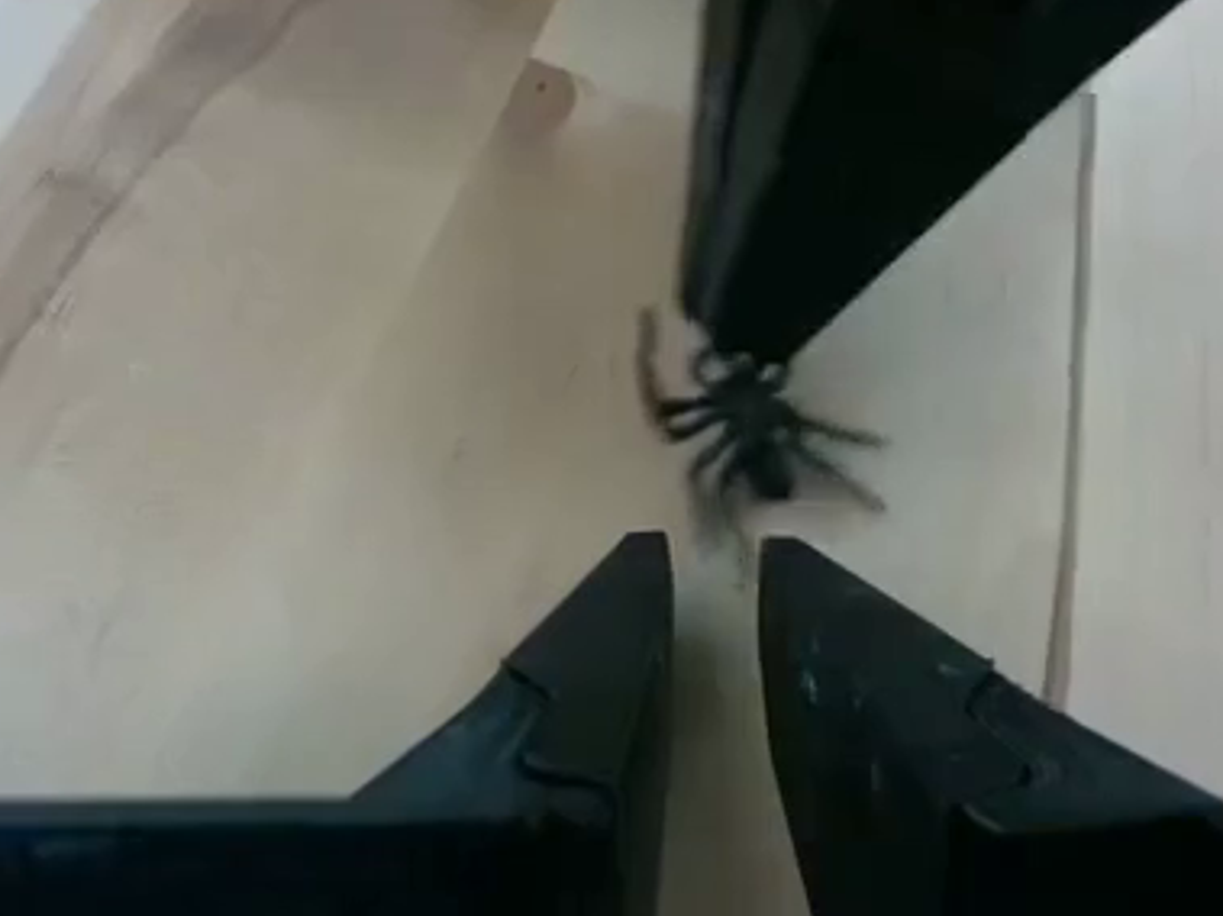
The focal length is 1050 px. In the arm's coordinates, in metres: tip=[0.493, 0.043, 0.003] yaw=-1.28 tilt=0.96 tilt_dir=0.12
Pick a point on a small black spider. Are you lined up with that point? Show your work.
Small black spider: pixel (750, 433)
Going straight down, the gripper lands at: (705, 599)
Gap right in the picture ≈ 0.005 m
Gap up in the picture ≈ 0.020 m
Picture right, in the arm's axes = (cos(yaw), sin(yaw)) = (cos(-1.28), sin(-1.28)) = (0.287, -0.958)
Picture up, in the arm's axes = (-sin(yaw), cos(yaw)) = (0.958, 0.287)
Move = gap right × picture right + gap up × picture up = 0.005 × (0.287, -0.958) + 0.020 × (0.958, 0.287) = (0.021, 0.001) m
Goal = tip + move = (0.493, 0.043) + (0.021, 0.001) = (0.514, 0.044) m
Length of the move = √(0.021² + 0.001²) = 0.021 m
Lined up (within 0.02 m)? 0.021 ≥ 0.02, so no
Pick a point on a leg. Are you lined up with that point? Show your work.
Leg: pixel (653, 369)
Going straight down, the gripper lands at: (705, 599)
Gap right in the picture ≈ -0.006 m
Gap up in the picture ≈ 0.029 m
Picture right, in the arm's axes = (cos(yaw), sin(yaw)) = (cos(-1.28), sin(-1.28)) = (0.287, -0.958)
Picture up, in the arm's axes = (-sin(yaw), cos(yaw)) = (0.958, 0.287)
Move = gap right × picture right + gap up × picture up = -0.006 × (0.287, -0.958) + 0.029 × (0.958, 0.287) = (0.026, 0.014) m
Goal = tip + move = (0.493, 0.043) + (0.026, 0.014) = (0.519, 0.057) m
Length of the move = √(0.026² + 0.014²) = 0.030 m
Lined up (within 0.02 m)? 0.030 ≥ 0.02, so no
